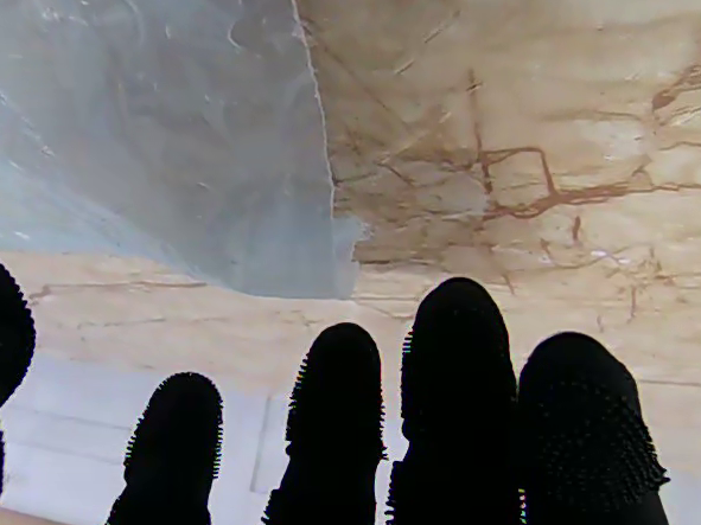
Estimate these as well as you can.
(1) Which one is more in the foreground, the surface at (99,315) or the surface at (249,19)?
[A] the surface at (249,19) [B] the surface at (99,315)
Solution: [A]
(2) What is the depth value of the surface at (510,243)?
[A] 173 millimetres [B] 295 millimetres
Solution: [A]
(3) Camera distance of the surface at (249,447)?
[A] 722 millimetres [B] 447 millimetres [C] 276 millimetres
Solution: [B]
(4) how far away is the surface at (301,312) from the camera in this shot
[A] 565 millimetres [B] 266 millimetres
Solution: [B]
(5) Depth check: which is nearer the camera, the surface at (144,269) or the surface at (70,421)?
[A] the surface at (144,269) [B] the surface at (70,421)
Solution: [A]
